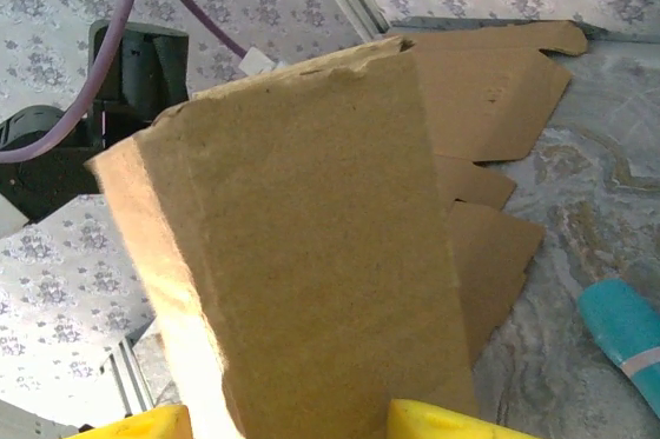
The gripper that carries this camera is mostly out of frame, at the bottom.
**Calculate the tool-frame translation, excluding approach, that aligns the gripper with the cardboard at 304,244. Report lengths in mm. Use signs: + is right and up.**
3, 36

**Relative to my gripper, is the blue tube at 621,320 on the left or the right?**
right

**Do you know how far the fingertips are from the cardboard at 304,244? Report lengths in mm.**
37

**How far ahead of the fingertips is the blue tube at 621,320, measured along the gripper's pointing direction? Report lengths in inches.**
8.3

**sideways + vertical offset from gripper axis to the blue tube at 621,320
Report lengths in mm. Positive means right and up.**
248, -118

